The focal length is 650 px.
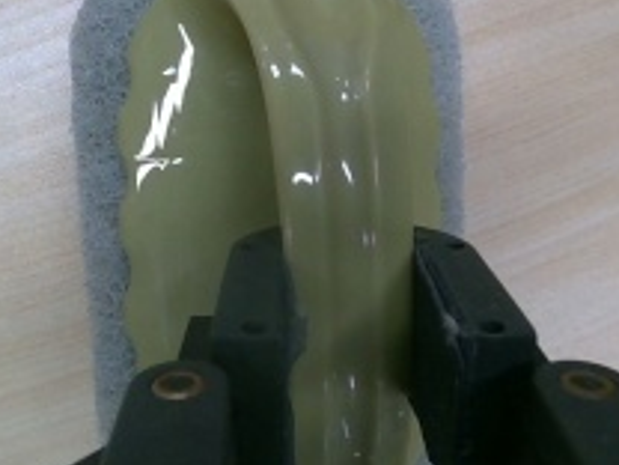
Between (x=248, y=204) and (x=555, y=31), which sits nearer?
(x=248, y=204)

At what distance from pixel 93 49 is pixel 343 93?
0.141ft

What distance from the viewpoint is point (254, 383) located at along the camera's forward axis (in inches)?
2.87

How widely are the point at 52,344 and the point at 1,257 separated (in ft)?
0.076

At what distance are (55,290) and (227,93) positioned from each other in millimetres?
77

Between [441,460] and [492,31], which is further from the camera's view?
[492,31]

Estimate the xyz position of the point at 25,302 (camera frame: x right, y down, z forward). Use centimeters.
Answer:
(-6.6, 1.6, 14.6)

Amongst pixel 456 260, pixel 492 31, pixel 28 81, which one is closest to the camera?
pixel 456 260

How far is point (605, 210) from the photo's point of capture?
17.3 cm

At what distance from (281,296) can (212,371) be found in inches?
0.54

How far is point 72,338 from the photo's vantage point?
15.0 centimetres

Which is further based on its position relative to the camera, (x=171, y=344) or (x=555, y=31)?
(x=555, y=31)

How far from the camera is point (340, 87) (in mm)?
91

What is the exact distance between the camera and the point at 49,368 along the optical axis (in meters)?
0.150

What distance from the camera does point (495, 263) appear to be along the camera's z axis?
16.9 centimetres

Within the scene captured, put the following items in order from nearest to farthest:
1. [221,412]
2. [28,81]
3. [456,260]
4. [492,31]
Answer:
[221,412] → [456,260] → [28,81] → [492,31]

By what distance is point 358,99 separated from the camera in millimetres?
92

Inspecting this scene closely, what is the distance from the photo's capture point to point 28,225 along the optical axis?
0.144 m

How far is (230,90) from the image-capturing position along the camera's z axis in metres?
0.097

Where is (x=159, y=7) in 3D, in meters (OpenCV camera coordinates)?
(-0.023, -0.034, 0.097)

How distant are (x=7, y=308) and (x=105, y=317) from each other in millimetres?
34

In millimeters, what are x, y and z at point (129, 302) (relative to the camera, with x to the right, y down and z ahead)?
(-29, 11, 104)

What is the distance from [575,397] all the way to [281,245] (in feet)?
0.141
